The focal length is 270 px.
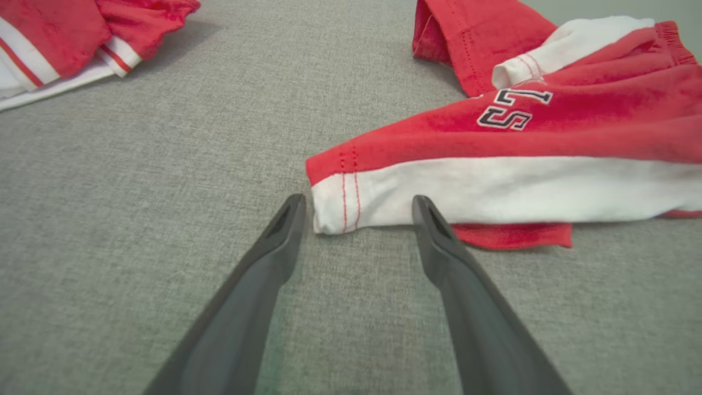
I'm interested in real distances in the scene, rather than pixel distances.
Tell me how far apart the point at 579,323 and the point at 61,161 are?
22.9 cm

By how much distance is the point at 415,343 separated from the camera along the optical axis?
9.1 centimetres

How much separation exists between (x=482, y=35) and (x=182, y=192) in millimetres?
186

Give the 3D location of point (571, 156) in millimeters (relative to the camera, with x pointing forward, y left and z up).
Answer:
(103, -87, 13)

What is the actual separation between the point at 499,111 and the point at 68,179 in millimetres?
191

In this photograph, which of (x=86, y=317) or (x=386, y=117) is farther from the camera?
(x=386, y=117)

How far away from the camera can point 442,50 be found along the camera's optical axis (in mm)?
175

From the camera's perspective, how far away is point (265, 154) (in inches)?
4.96

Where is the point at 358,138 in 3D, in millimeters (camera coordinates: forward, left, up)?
(104, -3, 20)

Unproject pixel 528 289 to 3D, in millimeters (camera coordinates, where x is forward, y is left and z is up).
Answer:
(104, -70, -39)

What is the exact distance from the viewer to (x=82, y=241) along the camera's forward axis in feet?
0.317

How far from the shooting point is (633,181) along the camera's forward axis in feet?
0.366

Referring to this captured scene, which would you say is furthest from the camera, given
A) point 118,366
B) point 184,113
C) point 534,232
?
point 184,113

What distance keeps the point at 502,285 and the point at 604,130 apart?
3.20 inches

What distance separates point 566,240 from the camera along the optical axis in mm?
105

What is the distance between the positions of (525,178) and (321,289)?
8.8cm

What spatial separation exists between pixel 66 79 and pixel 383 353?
0.216m

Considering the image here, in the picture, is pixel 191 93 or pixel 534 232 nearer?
pixel 534 232

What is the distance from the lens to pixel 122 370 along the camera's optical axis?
0.257 ft

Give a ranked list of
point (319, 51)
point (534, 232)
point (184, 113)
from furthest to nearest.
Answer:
point (319, 51), point (184, 113), point (534, 232)

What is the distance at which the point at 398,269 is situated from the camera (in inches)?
4.06

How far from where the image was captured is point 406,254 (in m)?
0.106
